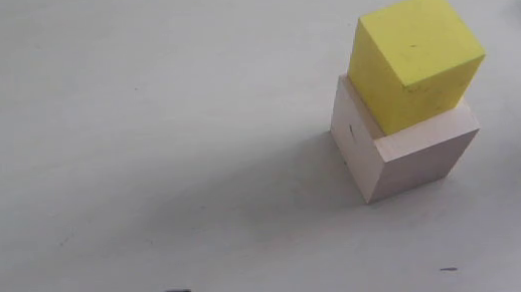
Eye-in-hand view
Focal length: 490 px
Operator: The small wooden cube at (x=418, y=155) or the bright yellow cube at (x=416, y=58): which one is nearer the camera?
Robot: When the small wooden cube at (x=418, y=155) and the bright yellow cube at (x=416, y=58) are compared by distance to the camera, the closer is the bright yellow cube.
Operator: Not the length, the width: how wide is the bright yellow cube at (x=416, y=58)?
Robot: To fit around the bright yellow cube at (x=416, y=58), the fingers should spread 85 millimeters.
